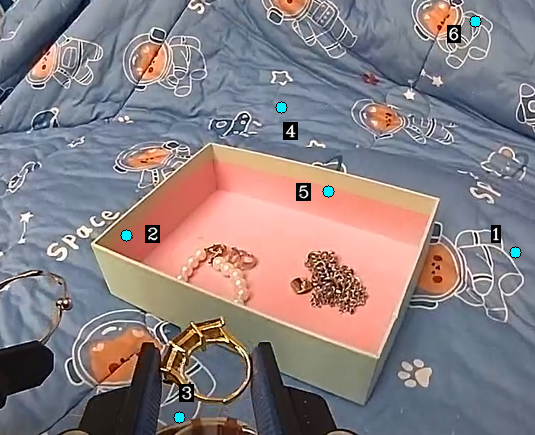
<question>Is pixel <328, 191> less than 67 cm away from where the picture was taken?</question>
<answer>Yes</answer>
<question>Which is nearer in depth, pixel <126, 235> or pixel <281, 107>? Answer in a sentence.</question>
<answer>Comparing pixel <126, 235> and pixel <281, 107>, the smaller distance from the camera belongs to pixel <126, 235>.</answer>
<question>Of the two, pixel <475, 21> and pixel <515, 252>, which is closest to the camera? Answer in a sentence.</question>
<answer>Out of pixel <475, 21> and pixel <515, 252>, closest to the camera is pixel <515, 252>.</answer>
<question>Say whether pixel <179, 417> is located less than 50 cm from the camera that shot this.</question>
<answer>Yes</answer>
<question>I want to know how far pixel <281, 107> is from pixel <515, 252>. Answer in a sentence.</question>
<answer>A string stretched from pixel <281, 107> to pixel <515, 252> would measure 31.7 cm.</answer>
